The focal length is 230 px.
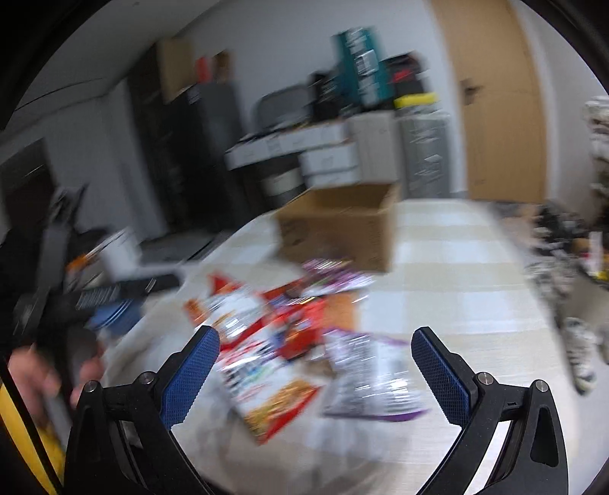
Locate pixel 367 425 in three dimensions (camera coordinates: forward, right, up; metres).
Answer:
(0.179, 0.048, -0.151)

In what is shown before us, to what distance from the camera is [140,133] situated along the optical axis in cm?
202.3

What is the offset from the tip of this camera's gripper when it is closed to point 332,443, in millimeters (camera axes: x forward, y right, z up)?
(40, 14, -127)

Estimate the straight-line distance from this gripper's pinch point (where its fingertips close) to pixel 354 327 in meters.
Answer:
0.170

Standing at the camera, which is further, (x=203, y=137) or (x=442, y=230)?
(x=203, y=137)

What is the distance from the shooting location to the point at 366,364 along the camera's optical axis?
234mm

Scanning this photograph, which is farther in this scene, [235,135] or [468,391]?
[235,135]

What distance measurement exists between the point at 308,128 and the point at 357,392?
1708mm

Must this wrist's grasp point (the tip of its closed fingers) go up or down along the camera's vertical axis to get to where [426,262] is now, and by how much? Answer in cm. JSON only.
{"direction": "up", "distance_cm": 4.0}

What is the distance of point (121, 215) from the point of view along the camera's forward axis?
261.6 cm

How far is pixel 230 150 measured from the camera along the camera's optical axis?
1.802 m

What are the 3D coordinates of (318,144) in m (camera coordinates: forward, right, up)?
(1.550, 0.020, 0.873)

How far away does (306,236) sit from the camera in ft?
1.300

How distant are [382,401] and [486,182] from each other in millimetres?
2529

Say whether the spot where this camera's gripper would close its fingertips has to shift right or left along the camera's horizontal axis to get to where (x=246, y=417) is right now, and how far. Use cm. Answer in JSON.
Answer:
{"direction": "left", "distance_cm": 6.9}

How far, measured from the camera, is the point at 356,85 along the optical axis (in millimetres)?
1490

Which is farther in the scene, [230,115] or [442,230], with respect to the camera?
[230,115]

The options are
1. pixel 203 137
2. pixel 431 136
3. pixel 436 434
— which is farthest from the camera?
pixel 203 137

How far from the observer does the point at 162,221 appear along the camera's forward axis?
2.722 meters

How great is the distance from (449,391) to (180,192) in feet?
9.468

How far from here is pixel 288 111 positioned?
1.789 metres

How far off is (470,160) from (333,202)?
213.7 centimetres

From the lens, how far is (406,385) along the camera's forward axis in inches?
8.05

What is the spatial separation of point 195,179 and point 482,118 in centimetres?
295.2

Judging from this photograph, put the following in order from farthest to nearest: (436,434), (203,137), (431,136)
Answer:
(203,137) > (431,136) > (436,434)

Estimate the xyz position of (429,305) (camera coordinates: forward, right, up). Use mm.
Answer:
(292, 156, -55)

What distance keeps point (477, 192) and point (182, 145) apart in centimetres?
308.3
